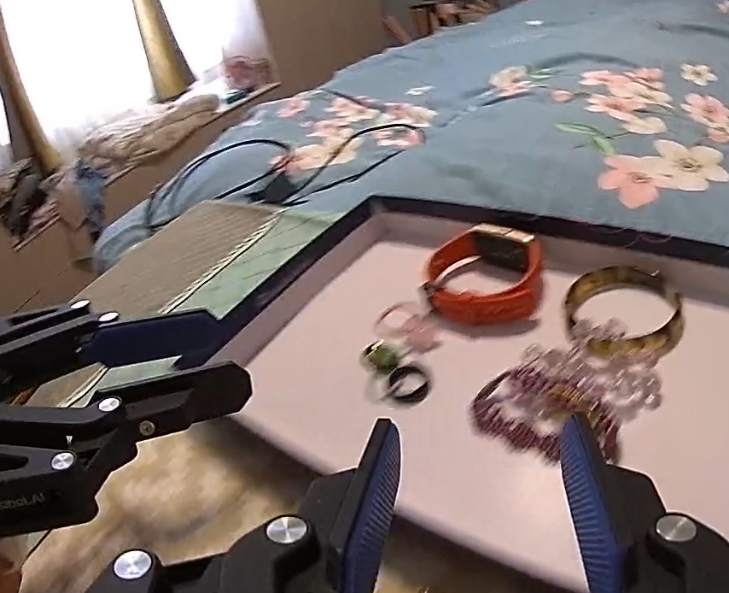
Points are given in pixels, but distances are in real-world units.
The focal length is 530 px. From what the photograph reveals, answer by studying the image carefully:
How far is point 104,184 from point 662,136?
207.7cm

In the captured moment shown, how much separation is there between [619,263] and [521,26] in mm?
1237

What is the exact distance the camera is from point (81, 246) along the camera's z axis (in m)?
1.940

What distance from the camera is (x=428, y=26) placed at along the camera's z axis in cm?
228.5

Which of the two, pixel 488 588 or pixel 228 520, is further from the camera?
pixel 228 520

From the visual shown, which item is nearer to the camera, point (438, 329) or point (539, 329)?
point (539, 329)

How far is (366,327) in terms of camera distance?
0.986 feet

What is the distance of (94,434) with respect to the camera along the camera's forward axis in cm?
13.7

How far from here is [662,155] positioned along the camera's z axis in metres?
0.472

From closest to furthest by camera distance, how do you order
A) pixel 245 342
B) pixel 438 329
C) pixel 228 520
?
1. pixel 228 520
2. pixel 438 329
3. pixel 245 342

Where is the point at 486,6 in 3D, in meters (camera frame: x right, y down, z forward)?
(0.522, -1.405, 2.207)

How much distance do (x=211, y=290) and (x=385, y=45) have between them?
283.7cm

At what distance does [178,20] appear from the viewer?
2.272 m

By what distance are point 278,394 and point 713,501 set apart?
217 mm

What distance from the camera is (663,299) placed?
0.788 feet

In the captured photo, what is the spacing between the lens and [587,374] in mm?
210

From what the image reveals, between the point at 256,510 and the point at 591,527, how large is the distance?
6.94 inches

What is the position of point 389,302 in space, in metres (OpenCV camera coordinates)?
(0.015, 0.004, 0.312)

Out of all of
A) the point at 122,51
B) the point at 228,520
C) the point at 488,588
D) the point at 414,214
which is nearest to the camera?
the point at 488,588

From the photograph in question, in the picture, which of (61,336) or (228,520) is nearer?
(61,336)

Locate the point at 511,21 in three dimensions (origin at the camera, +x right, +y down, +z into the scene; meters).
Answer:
(0.397, -0.814, 1.350)

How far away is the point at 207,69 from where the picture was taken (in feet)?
8.239

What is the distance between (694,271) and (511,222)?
11.0 centimetres
